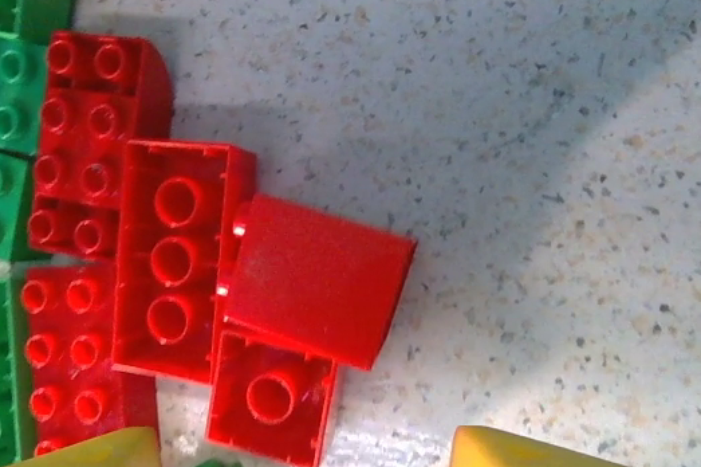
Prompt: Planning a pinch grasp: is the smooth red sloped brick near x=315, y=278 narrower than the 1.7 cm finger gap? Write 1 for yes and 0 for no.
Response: 0

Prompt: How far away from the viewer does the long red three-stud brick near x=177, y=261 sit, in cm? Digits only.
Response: 14.3

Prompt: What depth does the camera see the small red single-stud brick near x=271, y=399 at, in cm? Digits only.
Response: 13.7

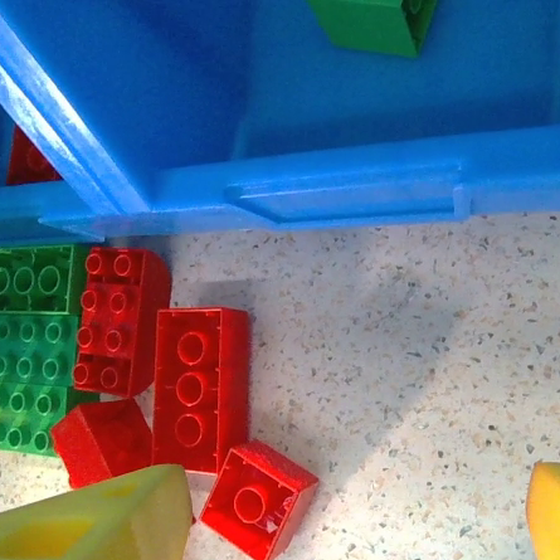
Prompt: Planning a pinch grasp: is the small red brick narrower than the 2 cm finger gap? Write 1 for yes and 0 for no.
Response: 0

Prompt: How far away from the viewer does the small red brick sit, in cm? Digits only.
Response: 18.1

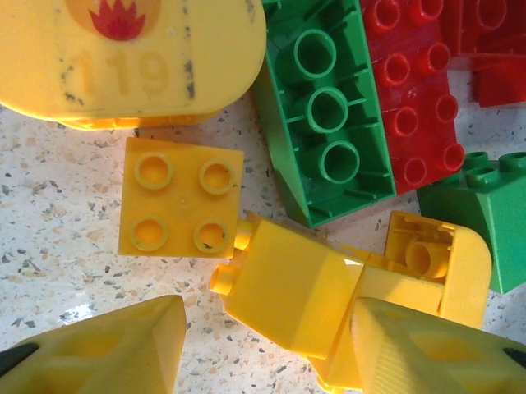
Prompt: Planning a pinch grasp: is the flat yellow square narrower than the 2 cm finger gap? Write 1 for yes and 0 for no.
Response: 0

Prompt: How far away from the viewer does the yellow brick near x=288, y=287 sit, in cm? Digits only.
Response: 9.2

